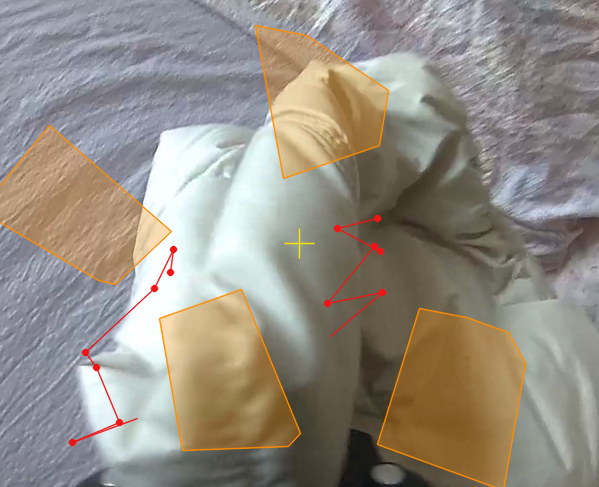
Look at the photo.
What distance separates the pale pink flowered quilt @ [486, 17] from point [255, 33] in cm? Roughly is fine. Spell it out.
nineteen centimetres
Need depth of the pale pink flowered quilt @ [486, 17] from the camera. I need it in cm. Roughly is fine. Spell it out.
twenty-six centimetres
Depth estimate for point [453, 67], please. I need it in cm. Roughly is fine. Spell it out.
twenty-nine centimetres
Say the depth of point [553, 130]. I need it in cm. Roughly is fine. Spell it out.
twenty-nine centimetres
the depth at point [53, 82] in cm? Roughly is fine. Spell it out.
eighteen centimetres
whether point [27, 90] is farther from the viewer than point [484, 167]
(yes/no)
no
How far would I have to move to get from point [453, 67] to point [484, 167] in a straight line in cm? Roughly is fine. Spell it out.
nine centimetres
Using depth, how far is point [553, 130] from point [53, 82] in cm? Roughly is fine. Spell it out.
thirty-seven centimetres
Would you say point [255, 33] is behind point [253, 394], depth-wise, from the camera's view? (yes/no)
yes
